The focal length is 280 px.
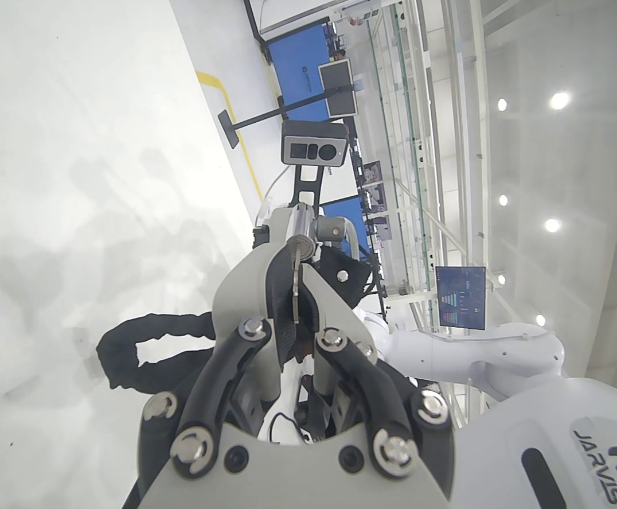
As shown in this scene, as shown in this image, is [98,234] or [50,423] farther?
[98,234]

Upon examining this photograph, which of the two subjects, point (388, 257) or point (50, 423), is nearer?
point (50, 423)

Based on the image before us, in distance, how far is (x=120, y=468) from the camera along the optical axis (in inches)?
9.35

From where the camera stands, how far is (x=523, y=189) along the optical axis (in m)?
3.84

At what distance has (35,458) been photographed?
17.2 cm

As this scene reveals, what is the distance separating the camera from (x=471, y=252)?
4937mm

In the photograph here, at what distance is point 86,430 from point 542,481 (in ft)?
1.43

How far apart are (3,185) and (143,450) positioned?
262 millimetres

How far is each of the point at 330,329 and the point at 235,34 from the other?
3884 millimetres

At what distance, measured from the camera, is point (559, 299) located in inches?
141.22

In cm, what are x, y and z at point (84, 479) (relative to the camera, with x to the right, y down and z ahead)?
(-19.2, 19.3, 20.2)

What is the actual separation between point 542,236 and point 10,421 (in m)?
4.84

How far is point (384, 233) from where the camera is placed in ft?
17.74

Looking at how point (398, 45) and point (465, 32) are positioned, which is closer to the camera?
point (465, 32)

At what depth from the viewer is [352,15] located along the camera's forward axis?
3.38m

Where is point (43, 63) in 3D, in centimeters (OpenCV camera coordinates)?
(-26.2, -19.1, 23.8)

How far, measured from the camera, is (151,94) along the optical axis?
0.40 meters

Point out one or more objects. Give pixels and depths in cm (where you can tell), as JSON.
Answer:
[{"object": "key", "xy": [295, 288], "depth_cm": 12.6}, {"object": "lock", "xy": [304, 247]}]
